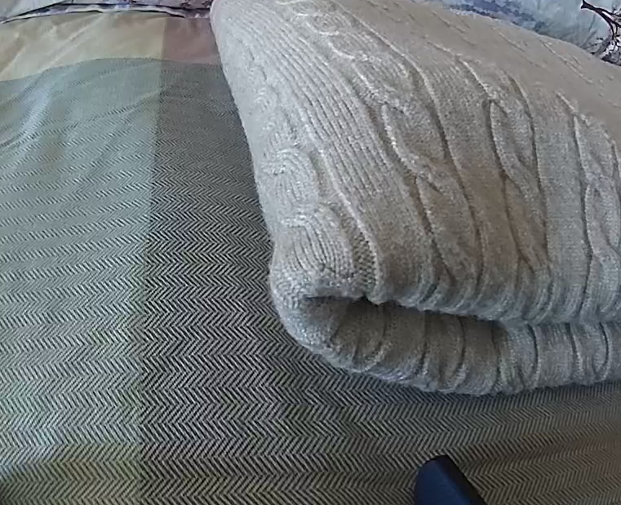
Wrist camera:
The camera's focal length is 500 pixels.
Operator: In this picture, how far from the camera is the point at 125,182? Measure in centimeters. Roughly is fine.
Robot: Roughly 14 cm from the viewpoint.
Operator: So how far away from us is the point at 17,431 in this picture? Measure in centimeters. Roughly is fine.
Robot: 8 cm from the camera.
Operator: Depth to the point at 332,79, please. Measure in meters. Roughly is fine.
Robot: Somewhere near 0.10 m.
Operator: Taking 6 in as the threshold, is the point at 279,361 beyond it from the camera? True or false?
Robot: False.
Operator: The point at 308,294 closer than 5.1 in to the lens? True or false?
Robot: True.
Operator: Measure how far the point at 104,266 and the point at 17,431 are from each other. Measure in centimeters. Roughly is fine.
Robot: Approximately 5 cm.
